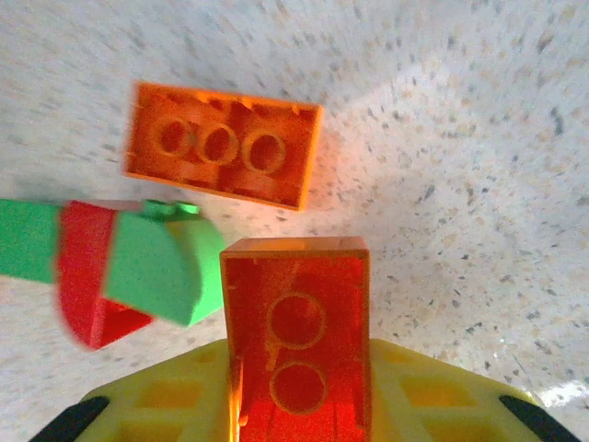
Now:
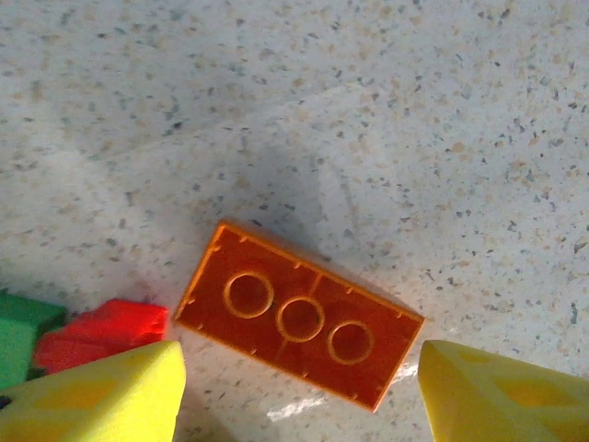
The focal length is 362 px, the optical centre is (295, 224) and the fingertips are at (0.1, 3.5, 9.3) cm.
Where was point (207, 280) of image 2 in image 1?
[140, 134]
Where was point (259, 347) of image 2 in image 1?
[190, 177]
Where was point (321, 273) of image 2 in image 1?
[229, 99]
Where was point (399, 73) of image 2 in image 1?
out of view
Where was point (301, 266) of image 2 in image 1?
[210, 99]
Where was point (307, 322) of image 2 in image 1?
[224, 146]
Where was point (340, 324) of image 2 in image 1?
[253, 139]
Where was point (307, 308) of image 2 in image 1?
[223, 134]
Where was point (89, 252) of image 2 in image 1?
[95, 158]
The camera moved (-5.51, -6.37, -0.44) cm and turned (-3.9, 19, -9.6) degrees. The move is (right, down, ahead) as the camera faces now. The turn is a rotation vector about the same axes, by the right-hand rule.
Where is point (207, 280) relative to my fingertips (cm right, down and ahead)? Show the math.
In image 1: (140, 134)
Lens distortion: small
Without the rotation = (140, 134) rotated by (3.9, -19, 9.6) degrees = (-13, 40)
Disparity in y = 40 - 280 = -240 px
Pixels from centre = 40 - 224 = -184 px
Depth = (focal length × move down - pixels from centre × move ahead) / disparity = (362 × (-6.37) - (-184) × (-0.44)) / (-240) = (-2305.94 - 80.96) / (-240) = -2386.9 / (-240) = 9.9 cm
Right of the camera = (x - centre x) × depth / focal length = (207 - 295) × 9.9 / 362 = -2.4 cm
Down from the camera = (y - centre y) × depth / focal length = (280 - 224) × 9.9 / 362 = 1.5 cm
Offset = (right, down, depth) - fingertips = (-2.4, 1.5, 9.9) - (0.1, 3.5, 9.3) = (-2.5, -2.0, 0.6) cm
Between the fingers? maybe
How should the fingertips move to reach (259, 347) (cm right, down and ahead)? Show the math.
In image 1: (190, 177)
Lens distortion: small
Without the rotation = (190, 177) rotated by (3.9, -19, 9.6) degrees = (52, 110)
Disparity in y = 110 - 347 = -237 px
Pixels from centre = 110 - 224 = -114 px
Depth = (focal length × move down - pixels from centre × move ahead) / disparity = (362 × (-6.37) - (-114) × (-0.44)) / (-237) = (-2305.94 - 50.16) / (-237) = -2356.1 / (-237) = 9.9 cm
Right of the camera = (x - centre x) × depth / focal length = (259 - 295) × 9.9 / 362 = -1.0 cm
Down from the camera = (y - centre y) × depth / focal length = (347 - 224) × 9.9 / 362 = 3.4 cm
Offset = (right, down, depth) - fingertips = (-1.0, 3.4, 9.9) - (0.1, 3.5, 9.3) = (-1.1, -0.1, 0.6) cm
Between the fingers? maybe
